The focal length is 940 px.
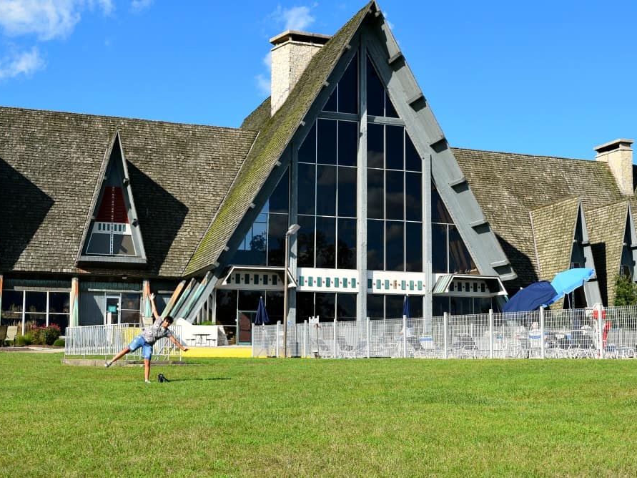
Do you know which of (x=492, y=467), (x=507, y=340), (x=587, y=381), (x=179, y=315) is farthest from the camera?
(x=179, y=315)

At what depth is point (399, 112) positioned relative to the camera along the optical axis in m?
44.6

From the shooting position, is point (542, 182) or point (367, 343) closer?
point (367, 343)

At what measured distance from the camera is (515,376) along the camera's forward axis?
1728cm

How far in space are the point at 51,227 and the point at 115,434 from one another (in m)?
33.3

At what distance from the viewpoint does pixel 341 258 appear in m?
42.6

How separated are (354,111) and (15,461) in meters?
36.2

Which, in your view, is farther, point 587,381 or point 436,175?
point 436,175

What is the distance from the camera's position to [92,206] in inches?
1590

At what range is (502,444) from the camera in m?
9.78

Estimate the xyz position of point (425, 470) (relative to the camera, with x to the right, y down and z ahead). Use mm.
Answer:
(960, 2071, 8466)

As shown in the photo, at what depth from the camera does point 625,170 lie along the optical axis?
5540 cm

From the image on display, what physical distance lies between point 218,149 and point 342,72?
8.14 metres

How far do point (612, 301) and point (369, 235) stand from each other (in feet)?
40.9

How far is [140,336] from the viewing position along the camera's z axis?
19857mm

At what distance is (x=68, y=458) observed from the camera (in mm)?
9035

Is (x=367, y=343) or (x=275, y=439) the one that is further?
(x=367, y=343)

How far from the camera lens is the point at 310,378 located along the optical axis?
18.5 metres

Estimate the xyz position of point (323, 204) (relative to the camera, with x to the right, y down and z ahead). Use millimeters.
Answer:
(226, -1566, 42658)

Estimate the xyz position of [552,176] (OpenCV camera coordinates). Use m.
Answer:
(13.41, -3.59, 54.25)

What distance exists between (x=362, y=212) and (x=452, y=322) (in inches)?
579

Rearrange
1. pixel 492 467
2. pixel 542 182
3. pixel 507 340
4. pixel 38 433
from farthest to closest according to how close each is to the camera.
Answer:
pixel 542 182 → pixel 507 340 → pixel 38 433 → pixel 492 467

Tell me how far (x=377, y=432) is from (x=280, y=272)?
30935 millimetres
